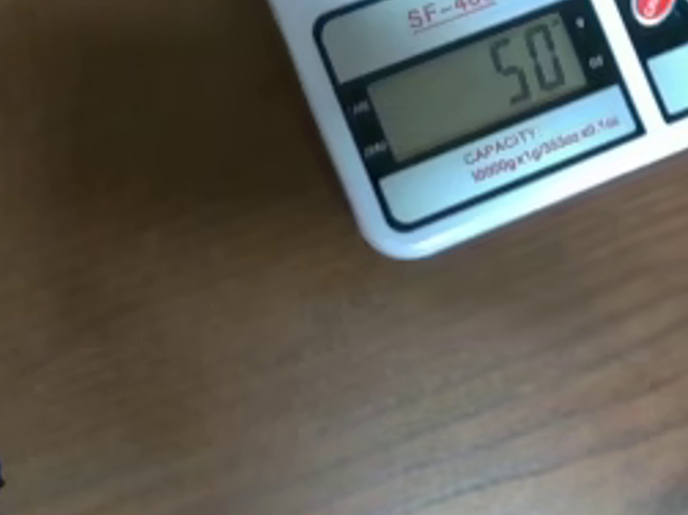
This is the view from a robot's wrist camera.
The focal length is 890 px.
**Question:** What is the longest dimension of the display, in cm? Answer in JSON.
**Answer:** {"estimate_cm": 5.1}

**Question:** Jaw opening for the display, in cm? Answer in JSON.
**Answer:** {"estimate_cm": 1.9}

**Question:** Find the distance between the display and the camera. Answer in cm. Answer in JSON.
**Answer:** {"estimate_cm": 21.7}

